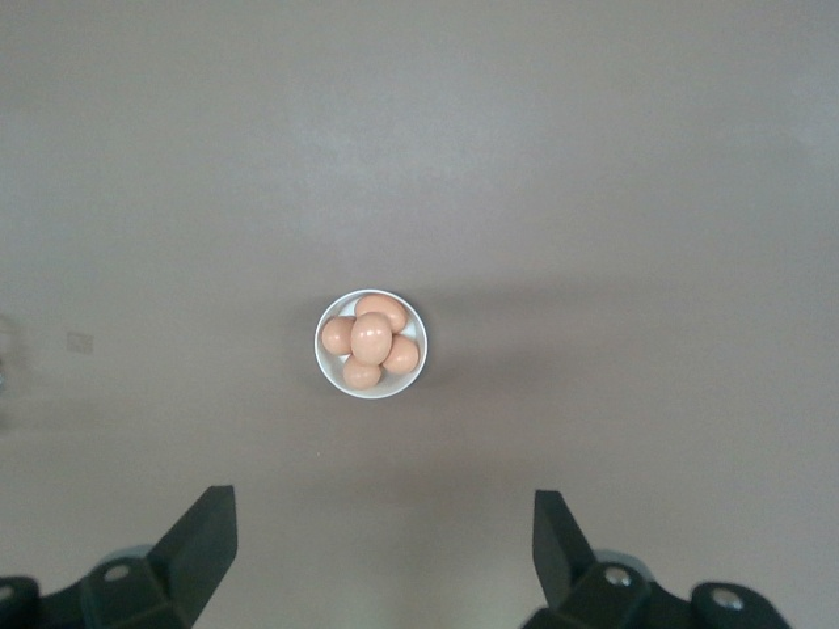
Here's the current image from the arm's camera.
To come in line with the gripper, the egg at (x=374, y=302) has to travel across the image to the right.
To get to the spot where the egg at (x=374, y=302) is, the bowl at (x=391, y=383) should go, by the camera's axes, 1.7 cm to the left, 8.8 cm up and 2.0 cm back.
